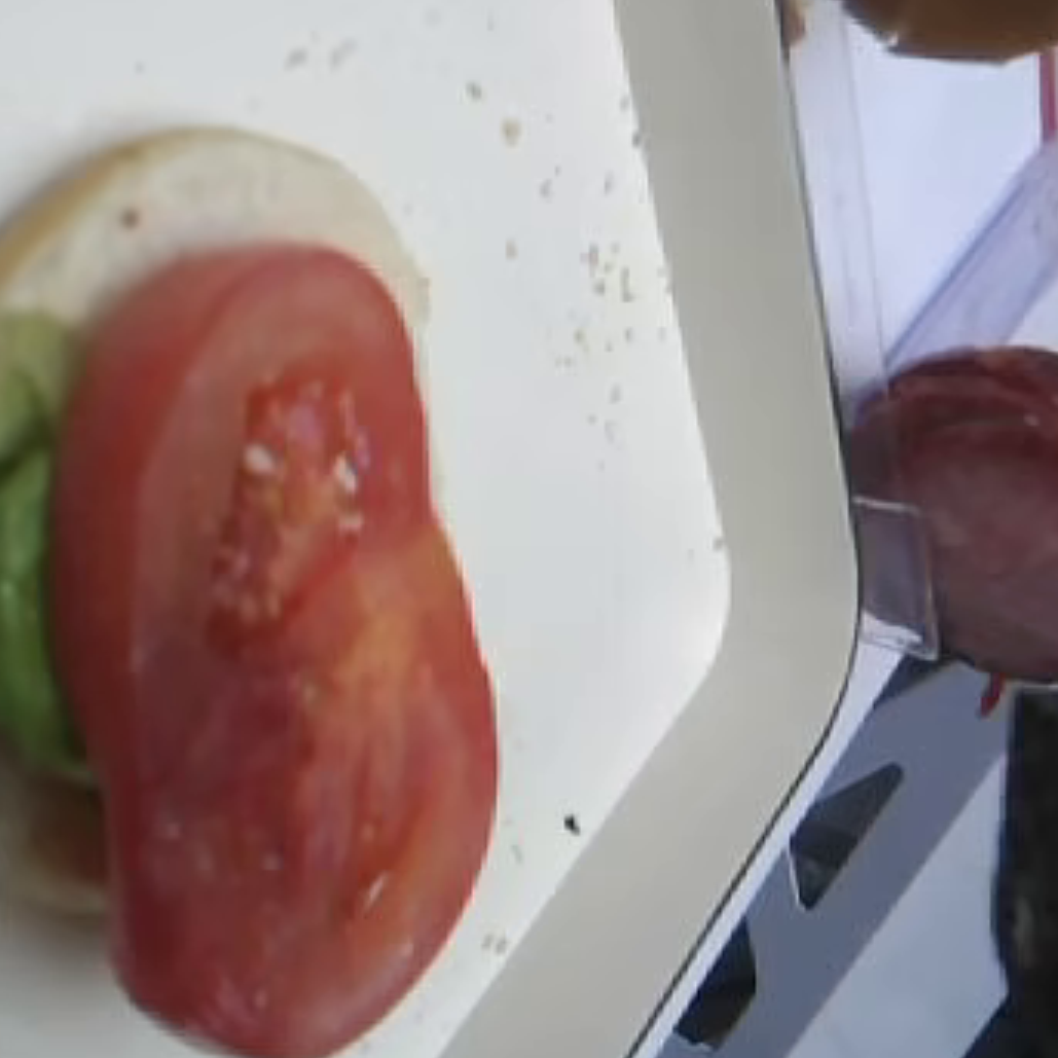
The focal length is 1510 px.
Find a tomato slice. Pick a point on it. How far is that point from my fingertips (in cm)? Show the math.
Where the fingertips would meet: pixel (498, 799), depth ≈ 12.1 cm
Tomato slice: pixel (272, 670), depth ≈ 15.7 cm
Forward = object depth − fingertip depth = 15.7 − 12.1 = 3.6 cm
Right of the fingertips ≈ -2.3 cm
Down from the fingertips ≈ -0.5 cm
Straight-line distance = √(forward² + right² + down²) = √(3.6² + (-2.3)² + (-0.5)²) = 4.3 cm
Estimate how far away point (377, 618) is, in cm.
17.2
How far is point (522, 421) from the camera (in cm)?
23.7
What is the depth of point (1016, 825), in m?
0.104
